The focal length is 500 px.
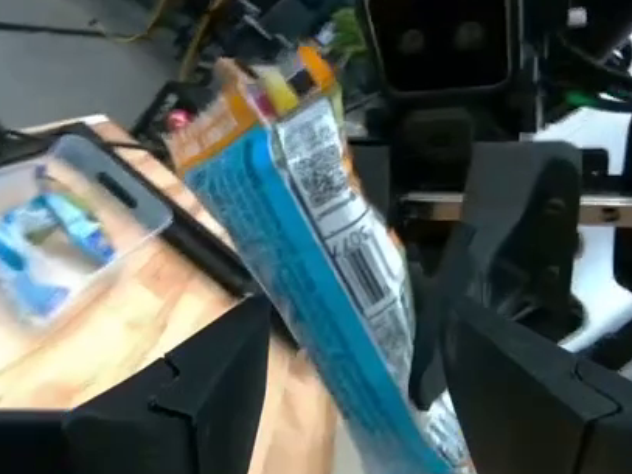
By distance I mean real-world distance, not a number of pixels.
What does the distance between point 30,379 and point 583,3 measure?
17.03 inches

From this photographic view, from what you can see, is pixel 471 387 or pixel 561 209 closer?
pixel 471 387

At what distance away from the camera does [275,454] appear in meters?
0.52

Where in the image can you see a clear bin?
(30, 235)

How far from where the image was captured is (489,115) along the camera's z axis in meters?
0.18

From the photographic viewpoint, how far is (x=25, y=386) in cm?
38.4

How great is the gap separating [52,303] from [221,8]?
4657mm

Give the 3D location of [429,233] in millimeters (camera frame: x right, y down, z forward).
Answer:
(42, -1, 186)

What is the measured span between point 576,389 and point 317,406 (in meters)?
0.60

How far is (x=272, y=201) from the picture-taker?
0.10 metres

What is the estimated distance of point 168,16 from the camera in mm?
4647

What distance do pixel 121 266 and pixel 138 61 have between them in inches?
160.32

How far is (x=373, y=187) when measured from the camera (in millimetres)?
177

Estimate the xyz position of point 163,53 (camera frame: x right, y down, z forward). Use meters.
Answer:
(-1.446, -1.742, 4.734)

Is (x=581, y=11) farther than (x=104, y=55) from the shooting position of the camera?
No

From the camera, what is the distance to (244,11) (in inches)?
177.67

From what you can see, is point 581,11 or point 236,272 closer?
point 581,11

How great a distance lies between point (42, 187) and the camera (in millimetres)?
512
